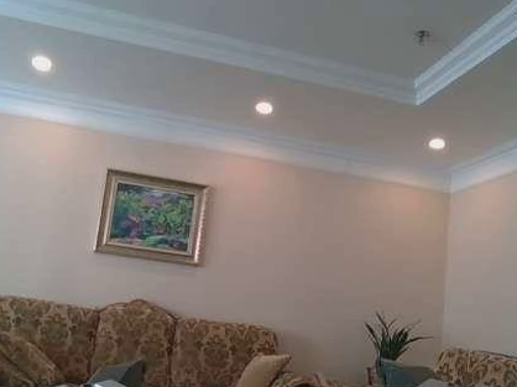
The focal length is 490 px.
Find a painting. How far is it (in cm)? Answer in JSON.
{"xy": [152, 216], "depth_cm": 363.1}
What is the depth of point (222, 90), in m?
3.24
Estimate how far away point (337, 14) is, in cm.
248.6
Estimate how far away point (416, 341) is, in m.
4.02
